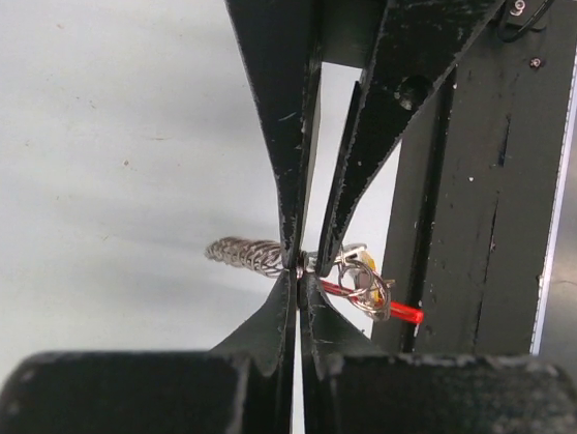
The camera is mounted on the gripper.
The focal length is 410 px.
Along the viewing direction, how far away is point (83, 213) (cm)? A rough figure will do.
37 cm
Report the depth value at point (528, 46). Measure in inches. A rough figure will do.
15 in
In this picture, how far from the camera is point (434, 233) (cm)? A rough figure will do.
38 cm
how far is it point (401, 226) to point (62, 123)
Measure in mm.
324 mm
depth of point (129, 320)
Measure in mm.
366 mm
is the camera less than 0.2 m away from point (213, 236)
No
